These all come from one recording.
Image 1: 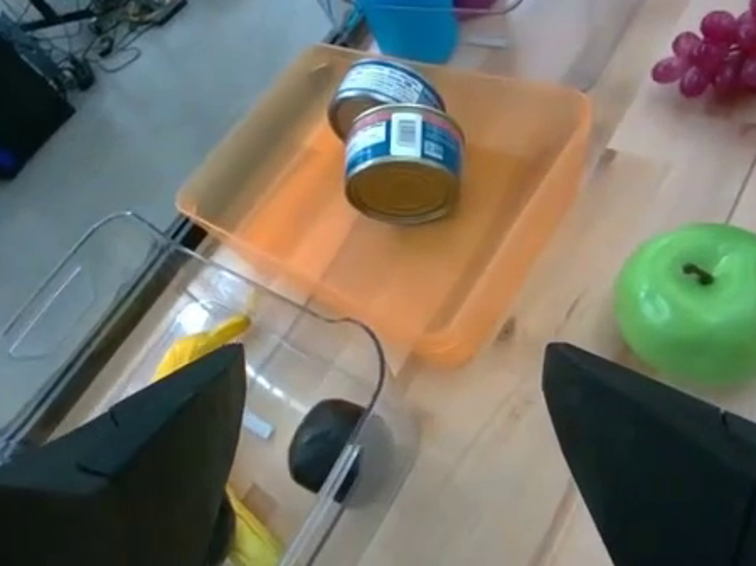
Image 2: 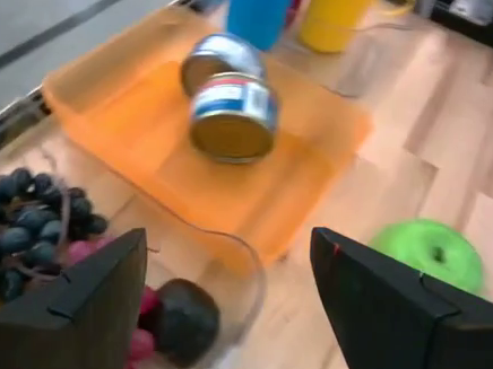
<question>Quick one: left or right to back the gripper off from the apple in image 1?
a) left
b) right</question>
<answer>a) left</answer>
